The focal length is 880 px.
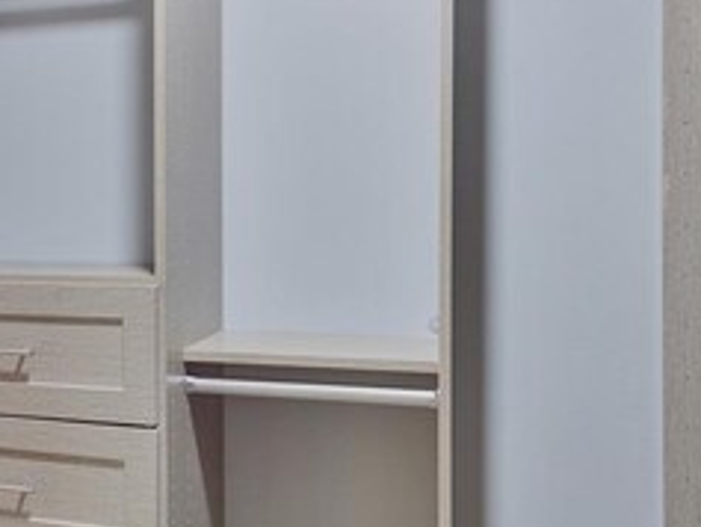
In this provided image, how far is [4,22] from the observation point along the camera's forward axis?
6.44 ft

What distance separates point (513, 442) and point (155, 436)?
0.76m

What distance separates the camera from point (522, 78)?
189 centimetres

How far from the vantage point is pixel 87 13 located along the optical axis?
194 centimetres

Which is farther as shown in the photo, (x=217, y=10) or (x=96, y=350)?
(x=217, y=10)

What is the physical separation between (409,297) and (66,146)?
0.85 metres

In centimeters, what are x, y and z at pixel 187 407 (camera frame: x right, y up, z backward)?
(-32, -28, -168)

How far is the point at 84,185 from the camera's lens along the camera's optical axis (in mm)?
1973

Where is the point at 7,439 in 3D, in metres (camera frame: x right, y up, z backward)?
(-0.65, -0.33, -1.57)

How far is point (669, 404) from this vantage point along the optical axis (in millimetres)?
1861

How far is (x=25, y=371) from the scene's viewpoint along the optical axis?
1.57 m

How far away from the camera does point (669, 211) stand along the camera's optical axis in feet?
6.07

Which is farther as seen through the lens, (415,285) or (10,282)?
(415,285)

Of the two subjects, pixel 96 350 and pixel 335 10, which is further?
pixel 335 10

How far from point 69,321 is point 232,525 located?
0.68m

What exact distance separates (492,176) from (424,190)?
0.45 ft

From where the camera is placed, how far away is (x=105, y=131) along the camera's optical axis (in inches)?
77.5

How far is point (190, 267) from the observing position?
1.70 m

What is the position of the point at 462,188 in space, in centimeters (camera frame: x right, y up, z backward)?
(22, 16, -190)

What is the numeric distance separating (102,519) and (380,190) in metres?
0.89

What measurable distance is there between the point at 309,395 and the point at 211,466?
39 cm
